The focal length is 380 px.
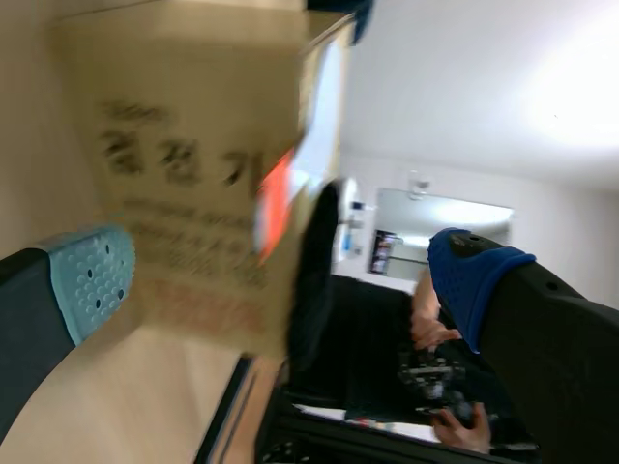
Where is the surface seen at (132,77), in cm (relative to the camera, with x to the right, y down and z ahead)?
(-7.2, -6.0, 14.8)

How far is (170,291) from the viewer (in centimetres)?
22.2

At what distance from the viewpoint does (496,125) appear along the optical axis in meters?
1.891

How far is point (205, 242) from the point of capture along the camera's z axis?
191 millimetres

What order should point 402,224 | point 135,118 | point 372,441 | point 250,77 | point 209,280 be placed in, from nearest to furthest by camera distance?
point 250,77
point 135,118
point 209,280
point 372,441
point 402,224

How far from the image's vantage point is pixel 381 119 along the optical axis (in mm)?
2115

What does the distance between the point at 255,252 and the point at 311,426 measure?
674 millimetres

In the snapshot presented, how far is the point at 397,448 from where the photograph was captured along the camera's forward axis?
28.31 inches

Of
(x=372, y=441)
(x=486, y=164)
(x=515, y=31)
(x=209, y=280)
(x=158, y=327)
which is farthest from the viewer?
(x=486, y=164)

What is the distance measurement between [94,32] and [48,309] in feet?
0.369

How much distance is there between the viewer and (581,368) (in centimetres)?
6.5

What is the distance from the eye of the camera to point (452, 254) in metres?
0.106

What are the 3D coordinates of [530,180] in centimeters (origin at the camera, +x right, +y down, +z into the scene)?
(140.9, -32.5, 245.6)

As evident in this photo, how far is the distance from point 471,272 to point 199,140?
11.7 cm

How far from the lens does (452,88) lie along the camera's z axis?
1.674 m

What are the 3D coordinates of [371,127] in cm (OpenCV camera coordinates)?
(33.1, -60.4, 222.2)

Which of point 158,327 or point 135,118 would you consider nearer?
point 135,118

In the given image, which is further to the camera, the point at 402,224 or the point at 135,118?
the point at 402,224

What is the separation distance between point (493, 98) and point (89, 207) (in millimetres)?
1831

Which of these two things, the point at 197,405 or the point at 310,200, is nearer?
the point at 310,200

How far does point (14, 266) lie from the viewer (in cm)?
7.7

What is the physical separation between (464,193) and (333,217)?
2556 mm

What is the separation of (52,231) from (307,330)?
13.0 cm
